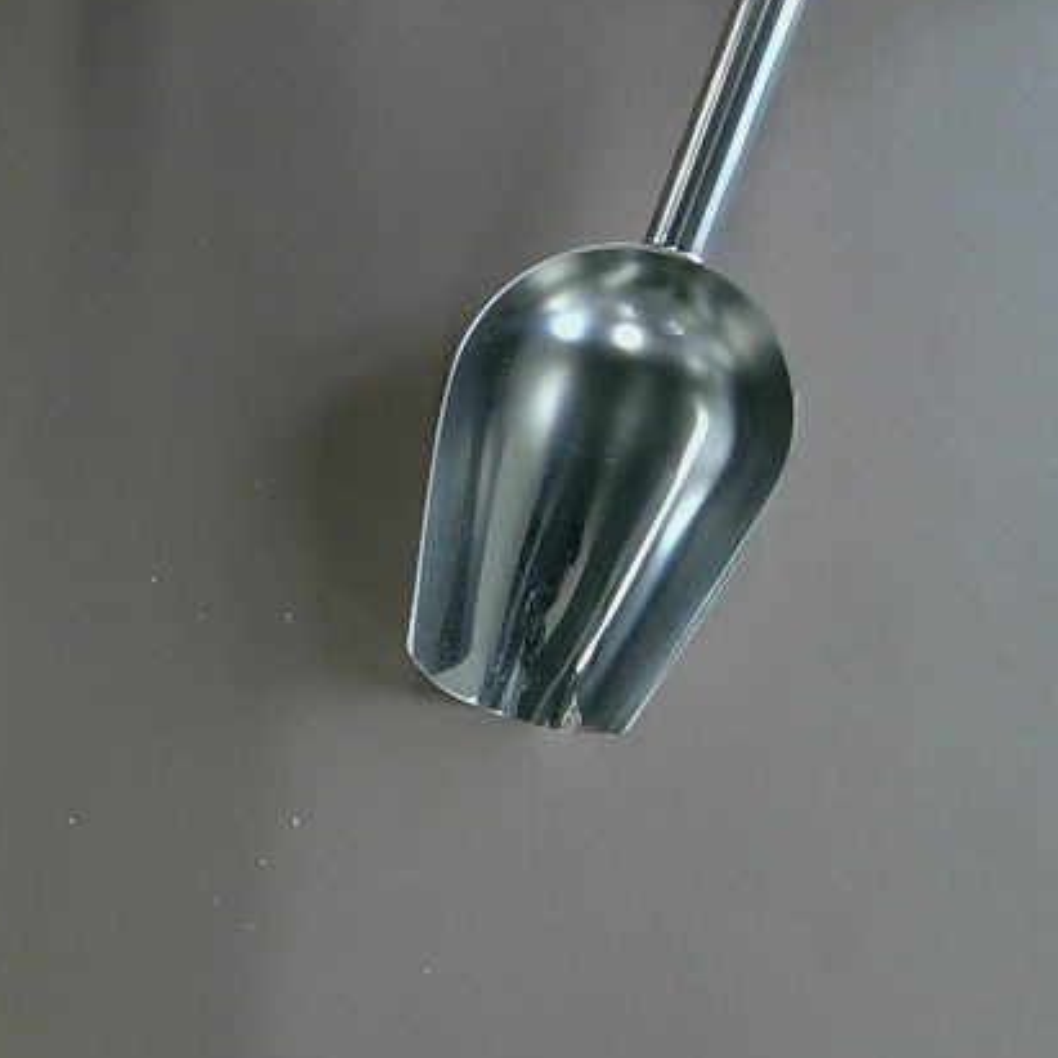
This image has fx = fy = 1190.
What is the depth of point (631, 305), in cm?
33.2
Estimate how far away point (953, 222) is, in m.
0.37
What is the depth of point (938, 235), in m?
0.37
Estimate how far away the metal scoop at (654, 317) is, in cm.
32.5
